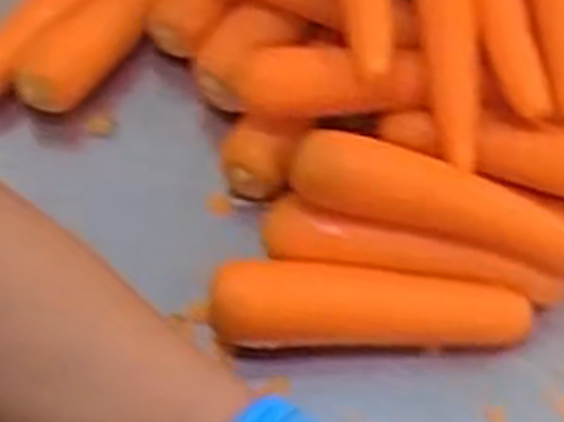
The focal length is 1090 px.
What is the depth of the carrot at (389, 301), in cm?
60.3
